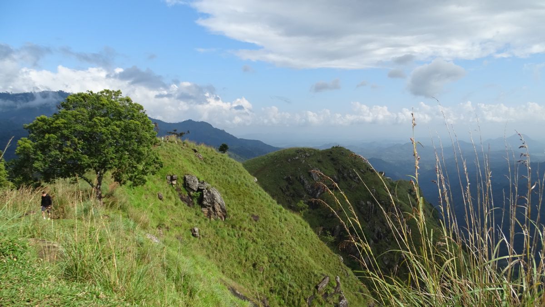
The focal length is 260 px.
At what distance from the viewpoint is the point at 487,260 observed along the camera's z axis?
3203 mm

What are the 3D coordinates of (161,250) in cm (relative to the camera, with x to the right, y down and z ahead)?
(-373, 325, 862)

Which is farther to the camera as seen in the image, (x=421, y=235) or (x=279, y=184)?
(x=279, y=184)

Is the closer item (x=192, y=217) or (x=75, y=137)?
(x=75, y=137)

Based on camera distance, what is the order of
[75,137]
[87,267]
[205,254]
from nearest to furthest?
[87,267] → [75,137] → [205,254]

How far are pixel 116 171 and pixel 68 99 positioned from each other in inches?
220

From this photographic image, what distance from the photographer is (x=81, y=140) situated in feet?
52.5

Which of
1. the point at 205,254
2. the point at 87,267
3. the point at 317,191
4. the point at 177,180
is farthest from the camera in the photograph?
the point at 317,191

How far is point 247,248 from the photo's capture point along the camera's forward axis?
25844mm

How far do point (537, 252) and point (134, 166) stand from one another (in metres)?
20.2

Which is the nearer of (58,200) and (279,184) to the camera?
(58,200)

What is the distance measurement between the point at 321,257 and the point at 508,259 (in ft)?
101

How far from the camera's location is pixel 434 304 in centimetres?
317

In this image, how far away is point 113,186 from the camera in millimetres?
21328

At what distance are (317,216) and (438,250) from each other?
227 ft

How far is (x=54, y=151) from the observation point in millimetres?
14914

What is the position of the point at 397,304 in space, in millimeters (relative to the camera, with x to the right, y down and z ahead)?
(1717, 2086, 3541)

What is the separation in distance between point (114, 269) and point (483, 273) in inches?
238

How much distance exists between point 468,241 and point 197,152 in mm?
35562

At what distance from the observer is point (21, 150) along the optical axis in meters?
14.5

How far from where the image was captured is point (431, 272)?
3426 mm

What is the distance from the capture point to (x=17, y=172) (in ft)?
48.7

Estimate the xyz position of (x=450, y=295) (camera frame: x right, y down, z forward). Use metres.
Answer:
(2.43, 1.94, 3.51)
